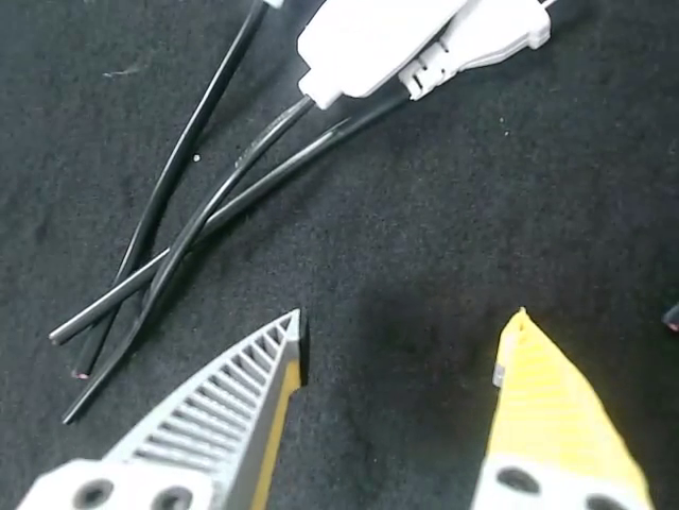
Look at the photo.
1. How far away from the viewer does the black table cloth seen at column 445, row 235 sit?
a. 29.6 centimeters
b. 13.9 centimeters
b
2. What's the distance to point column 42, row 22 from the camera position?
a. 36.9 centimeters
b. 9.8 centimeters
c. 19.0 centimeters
c
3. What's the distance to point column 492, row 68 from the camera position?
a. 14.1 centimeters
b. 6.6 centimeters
a
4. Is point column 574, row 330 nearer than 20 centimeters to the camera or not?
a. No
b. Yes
b
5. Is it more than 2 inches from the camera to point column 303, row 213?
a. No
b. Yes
b
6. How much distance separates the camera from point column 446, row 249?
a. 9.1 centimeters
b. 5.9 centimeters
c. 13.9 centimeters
c
